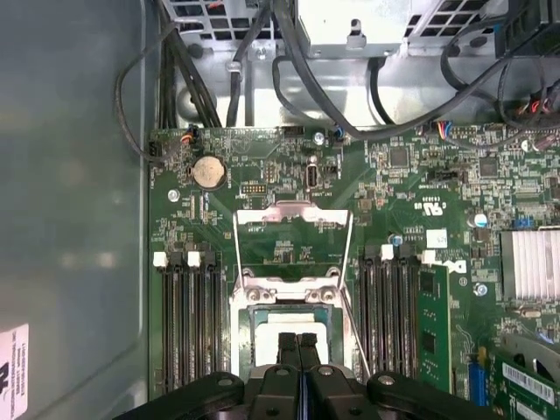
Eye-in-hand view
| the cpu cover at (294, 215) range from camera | 22.1 centimeters |
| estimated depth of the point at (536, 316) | 21.6 centimeters |
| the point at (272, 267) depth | 22.1 centimeters |
